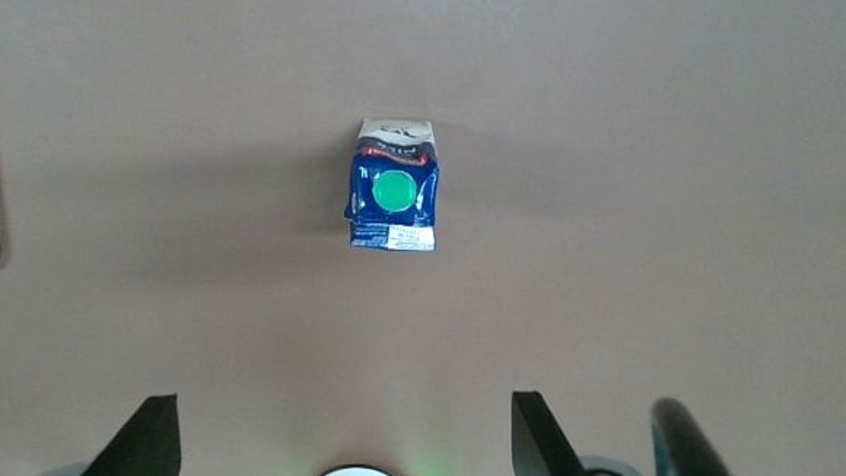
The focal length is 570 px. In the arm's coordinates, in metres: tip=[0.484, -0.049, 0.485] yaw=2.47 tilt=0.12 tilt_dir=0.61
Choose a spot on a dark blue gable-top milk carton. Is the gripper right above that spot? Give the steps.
Dark blue gable-top milk carton: at (394, 171)
Spot straight below the gripper: (377, 188)
Gap right in the picture ≈ 0.014 m
Gap up in the picture ≈ 0.013 m
Picture right, in the arm's axes = (cos(yaw), sin(yaw)) = (cos(2.47), sin(2.47)) = (-0.783, 0.622)
Picture up, in the arm's axes = (-sin(yaw), cos(yaw)) = (-0.622, -0.783)
Move = gap right × picture right + gap up × picture up = 0.014 × (-0.783, 0.622) + 0.013 × (-0.622, -0.783) = (-0.019, -0.001) m
Target = tip + move = (0.484, -0.049) + (-0.019, -0.001) = (0.465, -0.050) m
Length of the move = √((-0.019)² + (-0.001)²) = 0.019 m
Lined up (within 0.02 m)? 0.019 < 0.02, so yes
